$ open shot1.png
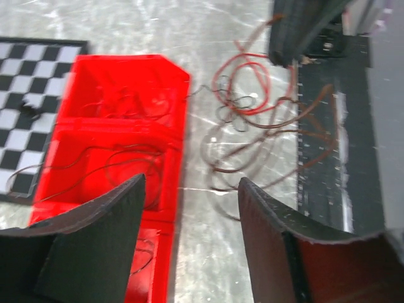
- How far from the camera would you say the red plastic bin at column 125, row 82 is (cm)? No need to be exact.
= 43
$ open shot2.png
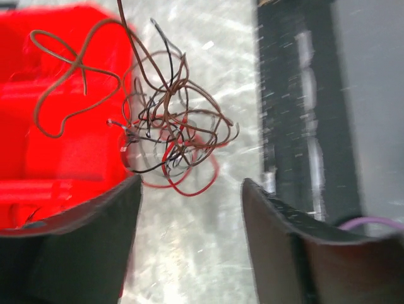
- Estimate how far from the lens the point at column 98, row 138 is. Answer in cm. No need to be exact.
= 35
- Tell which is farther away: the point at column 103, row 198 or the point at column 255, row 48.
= point at column 255, row 48
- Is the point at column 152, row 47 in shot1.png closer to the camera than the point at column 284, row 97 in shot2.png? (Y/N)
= N
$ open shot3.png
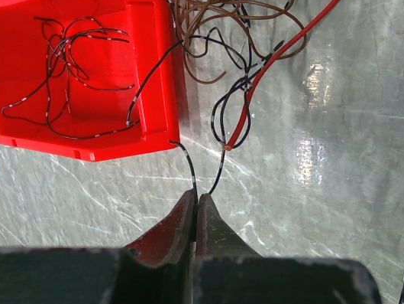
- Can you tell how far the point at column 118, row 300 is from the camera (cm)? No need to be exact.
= 4
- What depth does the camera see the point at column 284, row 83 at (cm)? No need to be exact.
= 21
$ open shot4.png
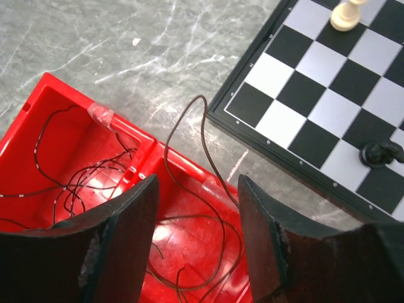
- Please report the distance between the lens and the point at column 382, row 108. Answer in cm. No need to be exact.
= 23
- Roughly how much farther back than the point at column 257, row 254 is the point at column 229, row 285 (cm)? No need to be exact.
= 15
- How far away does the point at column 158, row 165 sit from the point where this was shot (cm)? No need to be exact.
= 19
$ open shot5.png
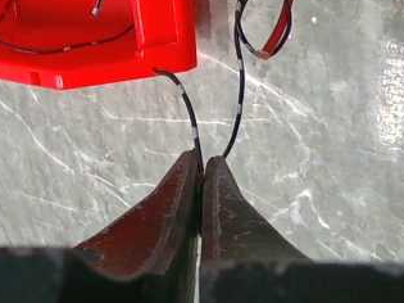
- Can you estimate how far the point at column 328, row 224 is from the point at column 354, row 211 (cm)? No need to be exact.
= 2
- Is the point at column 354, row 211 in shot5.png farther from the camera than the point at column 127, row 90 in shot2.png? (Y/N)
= N
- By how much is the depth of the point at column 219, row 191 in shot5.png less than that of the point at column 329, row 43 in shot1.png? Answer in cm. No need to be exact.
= 32
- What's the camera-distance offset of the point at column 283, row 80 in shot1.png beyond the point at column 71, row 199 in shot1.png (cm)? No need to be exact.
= 6
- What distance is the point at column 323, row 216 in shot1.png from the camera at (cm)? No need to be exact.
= 36
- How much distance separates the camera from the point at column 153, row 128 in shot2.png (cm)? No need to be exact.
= 35
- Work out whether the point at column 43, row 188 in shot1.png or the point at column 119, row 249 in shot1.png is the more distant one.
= point at column 43, row 188 in shot1.png
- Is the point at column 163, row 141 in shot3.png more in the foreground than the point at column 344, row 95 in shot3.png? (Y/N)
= N
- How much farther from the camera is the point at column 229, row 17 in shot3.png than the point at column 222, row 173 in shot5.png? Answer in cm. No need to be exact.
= 9
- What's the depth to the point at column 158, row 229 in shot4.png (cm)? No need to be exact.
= 26
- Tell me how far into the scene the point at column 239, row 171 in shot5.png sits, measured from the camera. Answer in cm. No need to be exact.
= 29
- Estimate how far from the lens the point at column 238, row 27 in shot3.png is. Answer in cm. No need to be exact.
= 22
